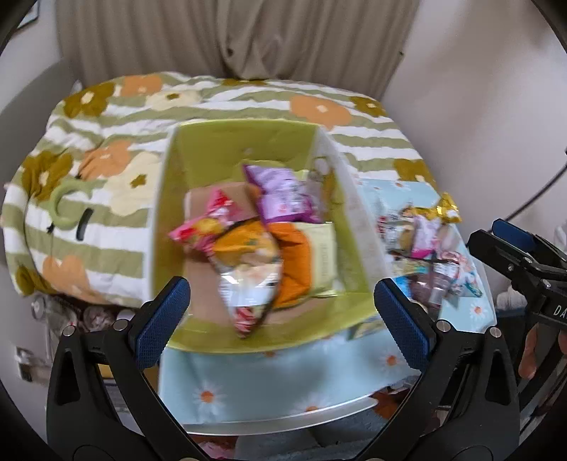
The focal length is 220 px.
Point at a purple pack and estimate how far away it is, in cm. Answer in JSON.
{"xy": [284, 195], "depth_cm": 29.6}
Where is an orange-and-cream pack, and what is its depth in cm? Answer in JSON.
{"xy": [305, 262], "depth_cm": 26.1}
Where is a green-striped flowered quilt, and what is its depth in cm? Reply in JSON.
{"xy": [106, 149], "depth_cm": 63.7}
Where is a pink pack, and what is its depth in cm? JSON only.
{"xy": [202, 223], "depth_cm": 26.2}
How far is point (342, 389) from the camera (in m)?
0.233
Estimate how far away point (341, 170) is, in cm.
31.8
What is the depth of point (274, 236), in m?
0.270
